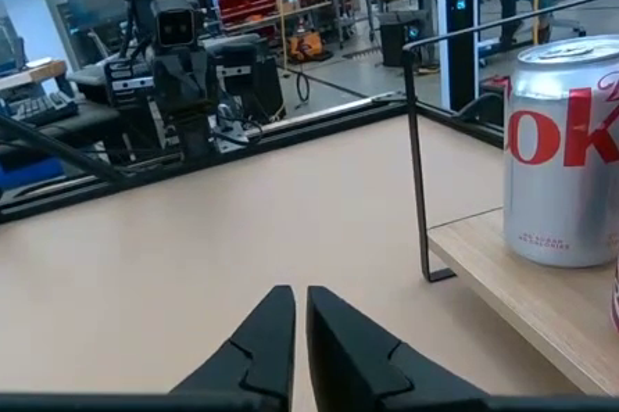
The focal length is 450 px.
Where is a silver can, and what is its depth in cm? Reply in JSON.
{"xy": [578, 95], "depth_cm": 22.0}
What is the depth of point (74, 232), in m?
0.649
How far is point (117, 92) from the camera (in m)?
0.538
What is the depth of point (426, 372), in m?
0.066
